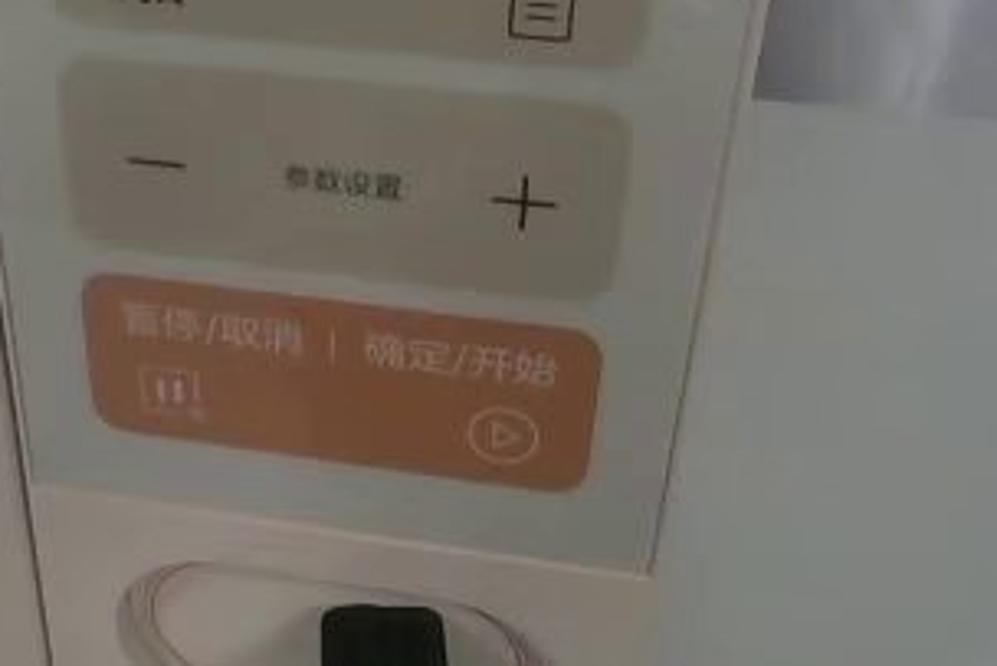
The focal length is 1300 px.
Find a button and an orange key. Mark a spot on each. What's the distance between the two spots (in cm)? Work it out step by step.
Button: pixel (250, 634), depth ≈ 17.3 cm
Orange key: pixel (345, 382), depth ≈ 14.8 cm
Offset across the image ≈ 3.9 cm
Depth offset = 17.3 − 14.8 = 2.5 cm
Total distance = √(offset across the image² + depth offset²) = √(3.9² + 2.5²) = 4.6 cm
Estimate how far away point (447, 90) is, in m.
0.13
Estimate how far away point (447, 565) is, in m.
0.16
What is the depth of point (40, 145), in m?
0.14
